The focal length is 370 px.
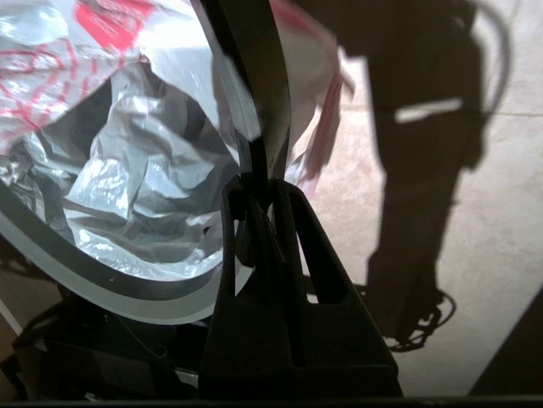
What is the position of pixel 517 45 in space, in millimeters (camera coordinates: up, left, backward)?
(161, -249, -392)

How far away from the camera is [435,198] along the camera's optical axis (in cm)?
51.8

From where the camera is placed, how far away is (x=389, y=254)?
23.32 inches

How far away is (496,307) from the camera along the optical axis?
0.625 metres

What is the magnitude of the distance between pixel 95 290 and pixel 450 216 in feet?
1.560

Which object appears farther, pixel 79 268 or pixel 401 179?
pixel 401 179

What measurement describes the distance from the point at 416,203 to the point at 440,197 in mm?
31

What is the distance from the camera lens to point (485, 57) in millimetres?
403

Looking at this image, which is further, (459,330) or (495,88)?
(459,330)

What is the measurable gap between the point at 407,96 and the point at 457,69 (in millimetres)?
55

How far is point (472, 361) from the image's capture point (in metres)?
0.717

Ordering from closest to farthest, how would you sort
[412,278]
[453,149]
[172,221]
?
[172,221], [453,149], [412,278]

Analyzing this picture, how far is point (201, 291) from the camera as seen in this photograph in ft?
0.644

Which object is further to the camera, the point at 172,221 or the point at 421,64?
the point at 421,64

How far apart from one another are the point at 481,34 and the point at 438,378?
661 mm

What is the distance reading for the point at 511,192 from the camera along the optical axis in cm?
49.5

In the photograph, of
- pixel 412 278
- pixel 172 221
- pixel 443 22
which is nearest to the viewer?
pixel 172 221

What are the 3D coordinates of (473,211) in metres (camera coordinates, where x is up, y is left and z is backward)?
(-0.010, -0.274, -0.520)

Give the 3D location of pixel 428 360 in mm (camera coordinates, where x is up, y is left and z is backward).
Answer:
(-307, -306, -740)

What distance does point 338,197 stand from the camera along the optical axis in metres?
0.539

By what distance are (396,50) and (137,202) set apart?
332 millimetres

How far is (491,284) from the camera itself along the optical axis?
595mm

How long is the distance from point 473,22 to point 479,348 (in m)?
0.566
